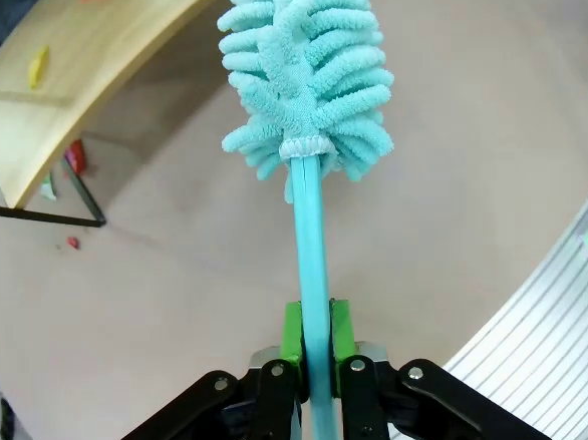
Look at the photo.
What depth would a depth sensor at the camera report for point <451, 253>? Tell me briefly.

About 37.1 cm.

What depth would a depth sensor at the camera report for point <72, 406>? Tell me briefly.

Point <72, 406> sits about 41.2 cm away.

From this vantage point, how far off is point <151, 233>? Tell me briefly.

It's about 41.4 cm away.

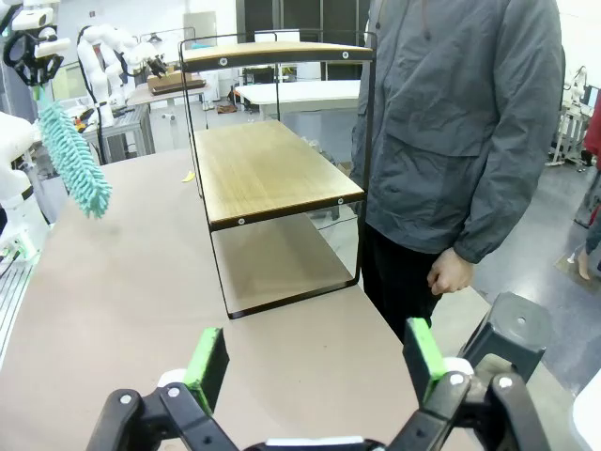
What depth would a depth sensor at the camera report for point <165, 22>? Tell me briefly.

About 474.7 cm.

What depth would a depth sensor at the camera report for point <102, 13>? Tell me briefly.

Point <102, 13> sits about 405.3 cm away.

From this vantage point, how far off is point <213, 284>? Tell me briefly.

It's about 53.0 cm away.

